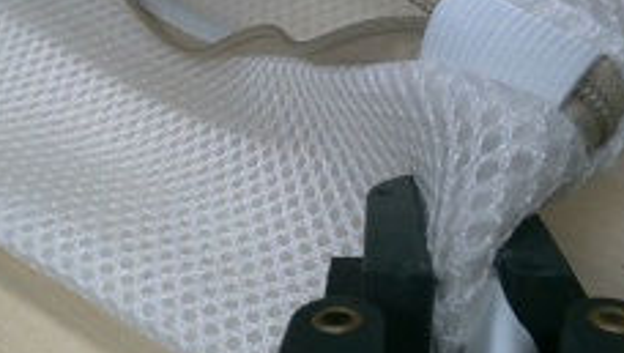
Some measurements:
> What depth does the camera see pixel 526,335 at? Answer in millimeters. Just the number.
73
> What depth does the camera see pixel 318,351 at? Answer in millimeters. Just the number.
66
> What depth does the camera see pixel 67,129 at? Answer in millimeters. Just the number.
171
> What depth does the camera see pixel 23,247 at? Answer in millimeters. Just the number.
140
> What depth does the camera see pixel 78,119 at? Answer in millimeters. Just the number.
171
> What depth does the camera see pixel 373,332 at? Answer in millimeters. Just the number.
69
